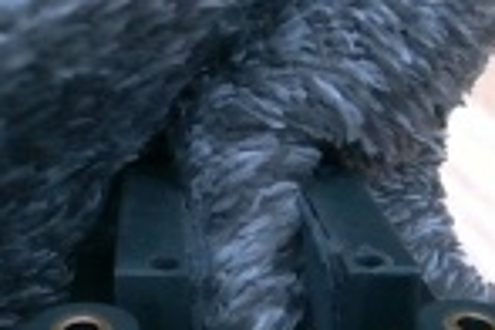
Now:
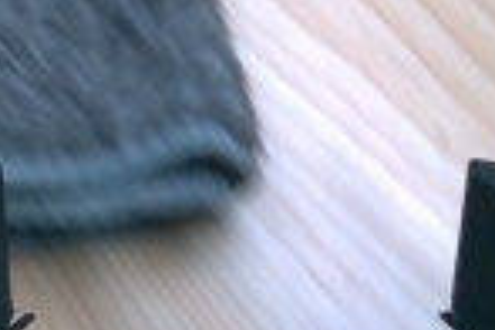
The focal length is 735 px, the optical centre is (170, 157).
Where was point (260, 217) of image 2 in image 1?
out of view
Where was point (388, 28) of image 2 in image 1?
out of view
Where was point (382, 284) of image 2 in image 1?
out of view
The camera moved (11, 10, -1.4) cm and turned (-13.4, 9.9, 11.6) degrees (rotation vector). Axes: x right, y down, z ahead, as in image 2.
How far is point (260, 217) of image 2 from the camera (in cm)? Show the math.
Match in image 1: out of view, so can't triangulate
Depth ≈ 15.5 cm
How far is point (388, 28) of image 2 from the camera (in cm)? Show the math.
Match in image 1: out of view, so can't triangulate
Depth ≈ 18.1 cm
